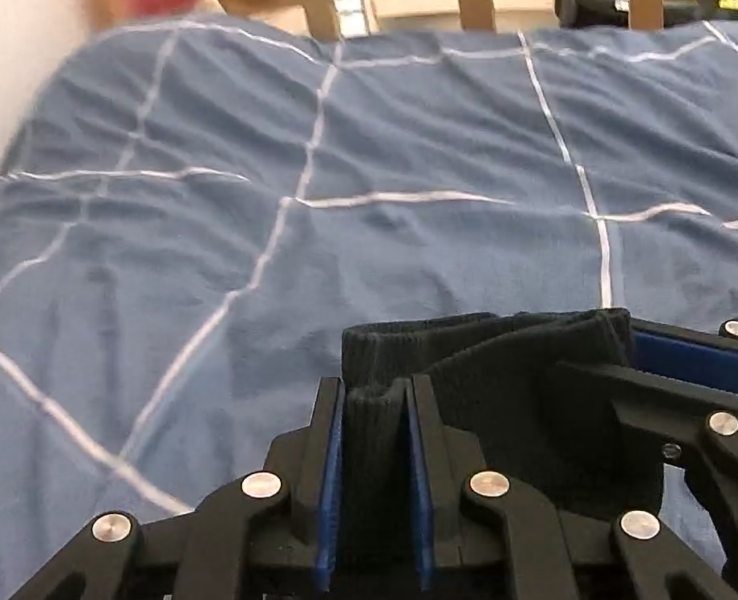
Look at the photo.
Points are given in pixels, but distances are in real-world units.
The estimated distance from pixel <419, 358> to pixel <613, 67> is 0.551 m.
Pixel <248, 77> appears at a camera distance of 0.642 m.
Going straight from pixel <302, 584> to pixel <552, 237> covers 0.361 m.
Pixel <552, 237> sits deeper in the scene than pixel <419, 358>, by 0.247 m.
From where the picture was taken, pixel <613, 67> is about 0.500 m away.
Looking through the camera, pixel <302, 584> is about 0.069 m away.
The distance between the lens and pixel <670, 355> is 0.121 m.
